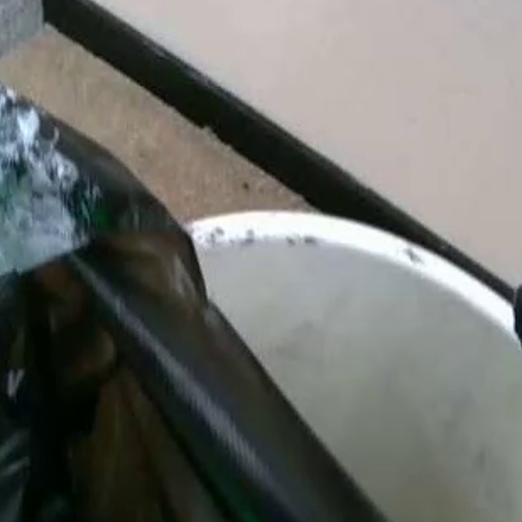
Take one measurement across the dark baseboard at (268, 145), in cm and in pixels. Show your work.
Actual size ≈ 5.0 cm
Edges: (255, 164), (281, 127)
Size in pixels = √((281 - 255)² + (164 - 127)²) = 45 px
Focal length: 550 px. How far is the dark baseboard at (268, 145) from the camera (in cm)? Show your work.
Depth = focal length × actual size / size in pixels = 550 × 5.0 / 45 = 61.1 cm
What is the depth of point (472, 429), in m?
0.246
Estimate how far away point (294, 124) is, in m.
0.601
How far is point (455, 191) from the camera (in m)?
0.524
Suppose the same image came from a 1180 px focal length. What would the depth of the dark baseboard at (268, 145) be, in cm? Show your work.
Depth = focal length × actual size / size in pixels = 1180 × 5.0 / 45 = 131.1 cm
